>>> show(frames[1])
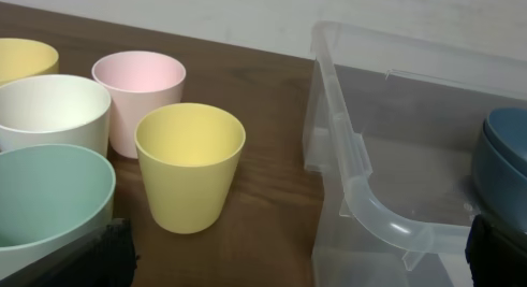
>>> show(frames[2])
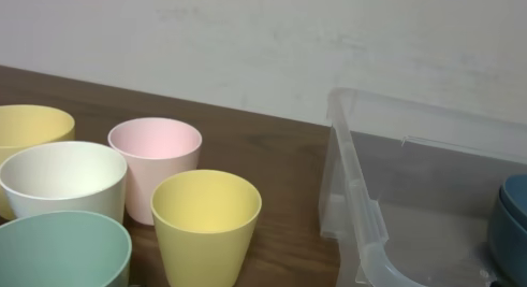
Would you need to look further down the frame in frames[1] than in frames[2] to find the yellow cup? no
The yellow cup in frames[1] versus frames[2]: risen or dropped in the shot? risen
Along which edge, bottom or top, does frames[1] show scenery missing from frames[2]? bottom
